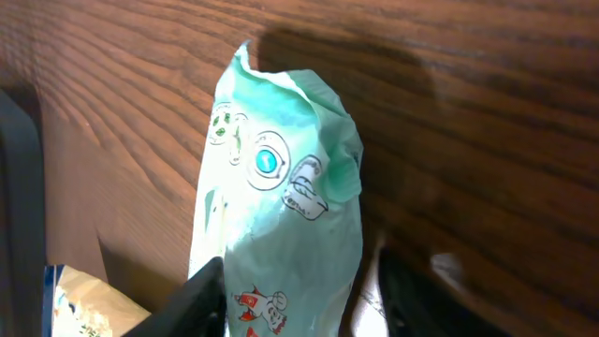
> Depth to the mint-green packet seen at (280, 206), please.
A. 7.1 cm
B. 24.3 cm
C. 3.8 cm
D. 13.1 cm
A. 7.1 cm
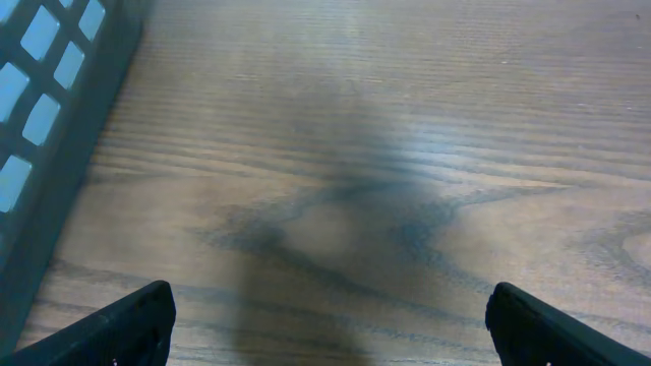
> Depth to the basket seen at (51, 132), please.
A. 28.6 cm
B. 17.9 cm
B. 17.9 cm
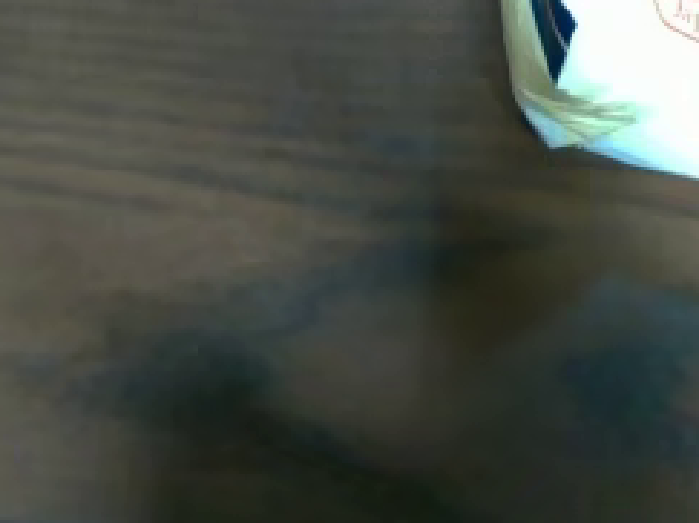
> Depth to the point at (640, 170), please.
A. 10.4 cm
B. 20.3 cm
B. 20.3 cm
